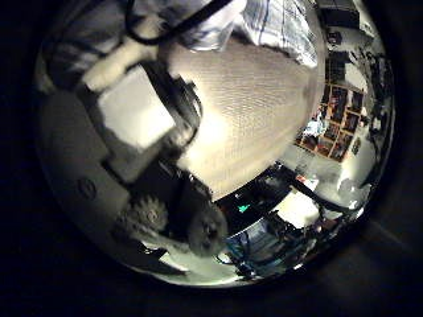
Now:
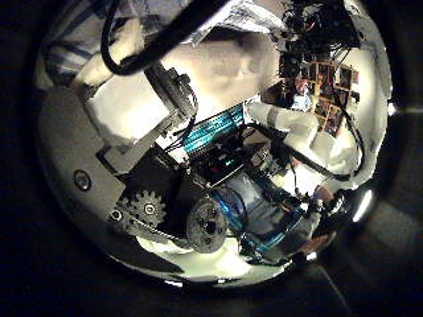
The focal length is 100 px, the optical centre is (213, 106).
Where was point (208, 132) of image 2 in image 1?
hidden
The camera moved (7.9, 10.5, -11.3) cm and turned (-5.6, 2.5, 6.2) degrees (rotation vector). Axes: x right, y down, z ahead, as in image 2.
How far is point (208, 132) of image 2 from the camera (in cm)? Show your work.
In image 1: hidden, so can't triangulate
Estimated depth ≈ 42.0 cm
